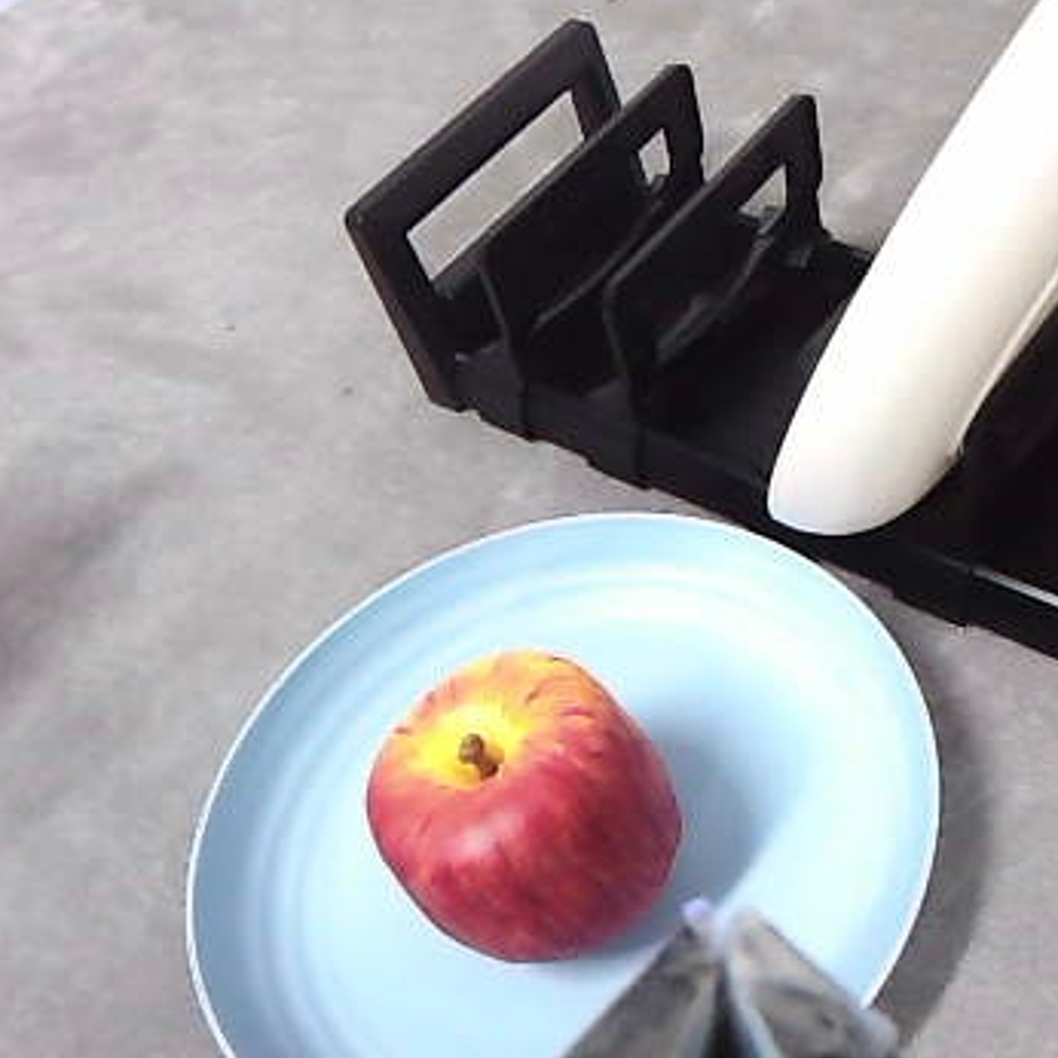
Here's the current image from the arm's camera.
**Question:** Which one is closer up, the light-blue plate @ (781, 695) or the dark-red apple? Answer in a sentence.
**Answer:** The dark-red apple is closest.

**Question:** Can I get the width of the dark-red apple? Roughly is fine. Tell me briefly.
**Answer:** Just about 7 centimeters.

**Question:** Find the distance between the cream-white plate @ (1019, 218) and the camera. Roughly is fine. Tell me briefly.
**Answer:** Estimated at 26 centimeters.

**Question:** Please compute the straight-line distance between the cream-white plate @ (1019, 218) and the light-blue plate @ (781, 695). Roughly is fine. Tell me briefly.
**Answer:** Close to 16 centimeters.

